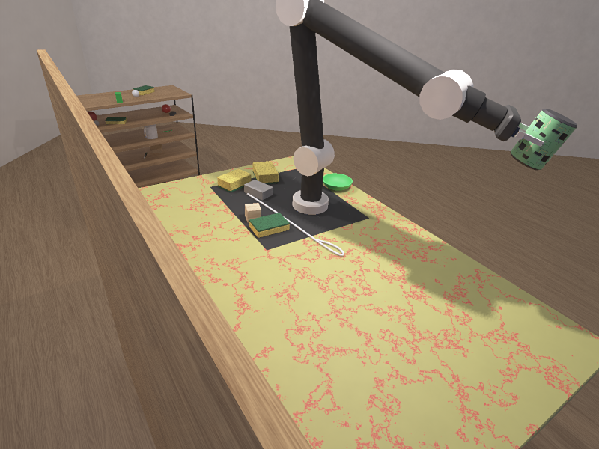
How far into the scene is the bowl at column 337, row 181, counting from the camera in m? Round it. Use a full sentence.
The range from the camera to the bowl at column 337, row 181 is 1.42 m.

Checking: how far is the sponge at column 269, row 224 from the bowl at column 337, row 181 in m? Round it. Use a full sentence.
As the crow flies, the sponge at column 269, row 224 to the bowl at column 337, row 181 is 0.41 m.

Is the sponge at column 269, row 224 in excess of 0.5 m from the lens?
Yes

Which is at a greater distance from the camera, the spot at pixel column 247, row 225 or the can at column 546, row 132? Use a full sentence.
Of the spot at pixel column 247, row 225 and the can at column 546, row 132, the one with the larger depth is the spot at pixel column 247, row 225.

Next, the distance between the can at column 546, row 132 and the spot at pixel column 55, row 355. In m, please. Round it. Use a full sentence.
Measured point to point, the can at column 546, row 132 and the spot at pixel column 55, row 355 are 1.88 m apart.

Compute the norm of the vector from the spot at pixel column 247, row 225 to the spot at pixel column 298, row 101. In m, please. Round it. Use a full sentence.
distance from the spot at pixel column 247, row 225 to the spot at pixel column 298, row 101 is roughly 0.39 m

